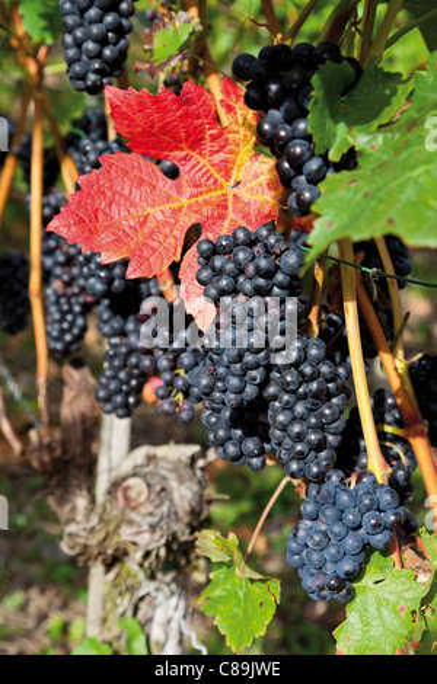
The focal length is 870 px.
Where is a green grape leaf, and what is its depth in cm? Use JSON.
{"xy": [236, 593], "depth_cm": 56.6}
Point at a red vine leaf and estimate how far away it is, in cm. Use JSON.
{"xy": [163, 201], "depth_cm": 51.0}
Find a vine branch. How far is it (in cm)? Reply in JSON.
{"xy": [359, 366], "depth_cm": 48.0}
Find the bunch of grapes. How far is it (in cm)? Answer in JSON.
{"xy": [251, 358], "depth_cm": 46.3}
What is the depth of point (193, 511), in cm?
78.0
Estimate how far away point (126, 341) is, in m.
0.678
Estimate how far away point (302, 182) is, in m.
0.444
